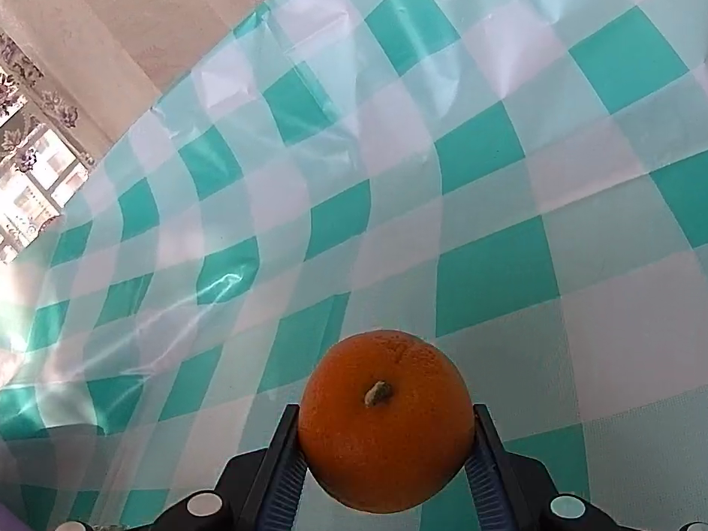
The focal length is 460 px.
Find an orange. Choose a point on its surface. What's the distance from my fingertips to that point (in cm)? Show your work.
Where the fingertips would meet: pixel (390, 431), depth: about 12.9 cm
Orange: pixel (384, 408), depth: about 10.0 cm
Forward = object depth - fingertip depth = 10.0 - 12.9 = -2.9 cm
Right of the fingertips: about -0.2 cm
Down from the fingertips: about -1.4 cm
Total distance = sqrt(forward^2 + right^2 + down^2) = sqrt((-2.9)^2 + (-0.2)^2 + (-1.4)^2) = 3.2 cm
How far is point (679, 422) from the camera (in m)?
0.113
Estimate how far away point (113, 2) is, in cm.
65.6
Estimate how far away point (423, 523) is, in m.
0.141
